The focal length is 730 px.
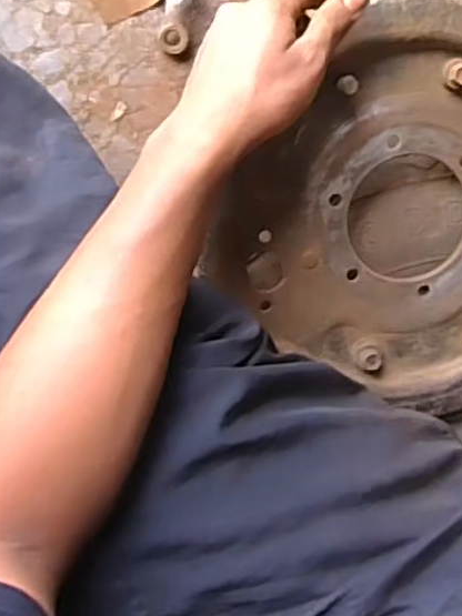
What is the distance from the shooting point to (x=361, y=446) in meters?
0.45

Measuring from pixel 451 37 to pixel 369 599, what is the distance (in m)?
0.35

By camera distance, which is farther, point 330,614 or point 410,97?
point 410,97

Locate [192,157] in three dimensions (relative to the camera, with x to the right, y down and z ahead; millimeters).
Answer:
(-21, -84, 392)

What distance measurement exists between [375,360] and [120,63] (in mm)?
404

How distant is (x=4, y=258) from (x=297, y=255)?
196 millimetres

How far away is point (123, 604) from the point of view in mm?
411

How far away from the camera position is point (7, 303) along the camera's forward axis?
1.372 feet

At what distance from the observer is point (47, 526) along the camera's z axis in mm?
359

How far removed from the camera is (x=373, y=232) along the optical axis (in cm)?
53.3

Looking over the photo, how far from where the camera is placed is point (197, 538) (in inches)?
16.38

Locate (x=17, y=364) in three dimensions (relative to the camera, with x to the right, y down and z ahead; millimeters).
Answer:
(-107, 26, 378)

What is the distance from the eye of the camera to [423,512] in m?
0.45

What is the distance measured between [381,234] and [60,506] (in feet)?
0.97

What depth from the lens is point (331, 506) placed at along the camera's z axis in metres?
0.43

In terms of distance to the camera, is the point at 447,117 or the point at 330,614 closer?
the point at 330,614

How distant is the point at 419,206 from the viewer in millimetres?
531

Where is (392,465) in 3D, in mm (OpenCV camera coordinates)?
(97, 90, 454)

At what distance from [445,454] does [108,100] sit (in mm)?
457

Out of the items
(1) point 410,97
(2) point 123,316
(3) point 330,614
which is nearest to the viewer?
(2) point 123,316

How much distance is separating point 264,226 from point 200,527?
0.644 ft

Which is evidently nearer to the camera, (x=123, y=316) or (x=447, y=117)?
(x=123, y=316)

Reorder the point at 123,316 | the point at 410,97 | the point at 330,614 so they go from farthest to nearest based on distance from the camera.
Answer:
1. the point at 410,97
2. the point at 330,614
3. the point at 123,316
